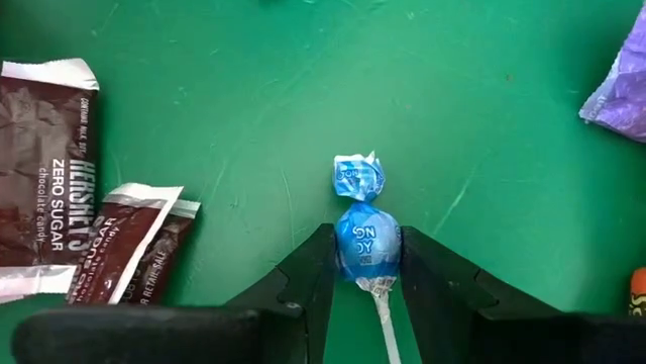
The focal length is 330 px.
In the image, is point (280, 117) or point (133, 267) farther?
point (280, 117)

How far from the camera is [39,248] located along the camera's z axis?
0.322 ft

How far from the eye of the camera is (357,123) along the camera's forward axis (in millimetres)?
118

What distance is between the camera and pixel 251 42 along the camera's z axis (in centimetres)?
12.2

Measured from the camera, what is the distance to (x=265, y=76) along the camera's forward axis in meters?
0.120

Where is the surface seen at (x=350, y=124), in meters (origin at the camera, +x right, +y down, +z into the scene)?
(0.009, -0.022, 0.118)

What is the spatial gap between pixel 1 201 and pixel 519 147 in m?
0.171

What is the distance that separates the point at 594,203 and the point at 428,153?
62mm

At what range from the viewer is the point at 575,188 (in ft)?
0.384

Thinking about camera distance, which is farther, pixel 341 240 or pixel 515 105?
pixel 515 105

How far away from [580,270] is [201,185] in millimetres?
134

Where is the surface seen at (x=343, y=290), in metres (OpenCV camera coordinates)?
(0.006, 0.035, 0.108)

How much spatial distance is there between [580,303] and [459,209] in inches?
2.00

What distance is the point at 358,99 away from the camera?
0.120 meters

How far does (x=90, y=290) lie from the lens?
0.091 meters

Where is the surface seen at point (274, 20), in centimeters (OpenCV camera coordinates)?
(-2.0, -6.3, 12.4)

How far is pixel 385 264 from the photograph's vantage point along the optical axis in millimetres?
96

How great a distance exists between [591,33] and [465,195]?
86mm

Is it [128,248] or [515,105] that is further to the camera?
[515,105]

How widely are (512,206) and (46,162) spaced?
15.4 cm

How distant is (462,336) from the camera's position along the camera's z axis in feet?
0.207
